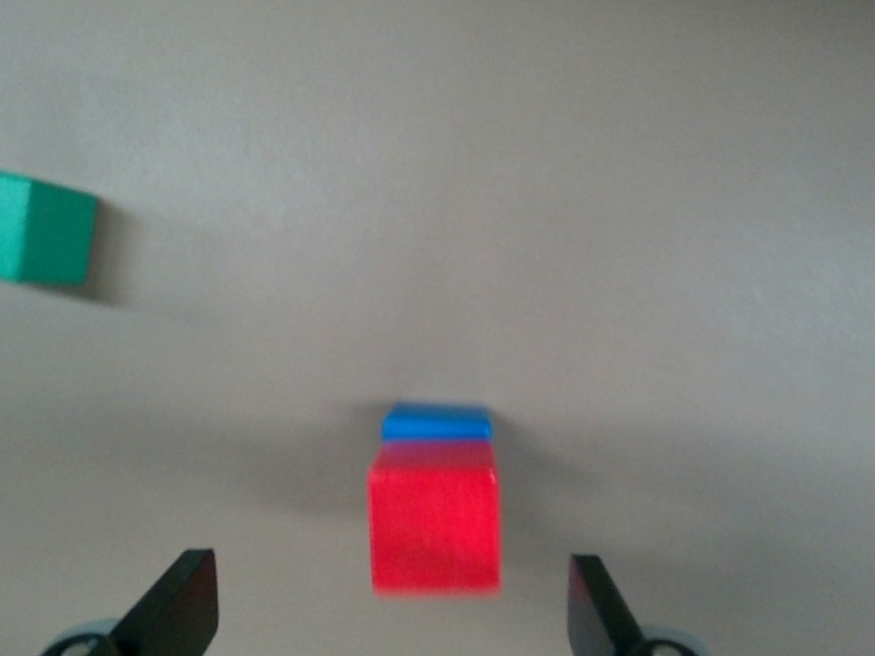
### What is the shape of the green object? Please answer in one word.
Cube

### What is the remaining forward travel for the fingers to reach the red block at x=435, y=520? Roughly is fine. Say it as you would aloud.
five centimetres

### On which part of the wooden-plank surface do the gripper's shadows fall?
The surface is plain grey, not wooden planks.

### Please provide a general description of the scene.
Three coloured blocks are visible on a plain grey surface. A red block and a blue block are close together near the lower centre, while a green block is partly cut off at the left edge. The two dark fingers of a gripper appear at the bottom of the view.

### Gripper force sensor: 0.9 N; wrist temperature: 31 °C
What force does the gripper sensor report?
0.9 N

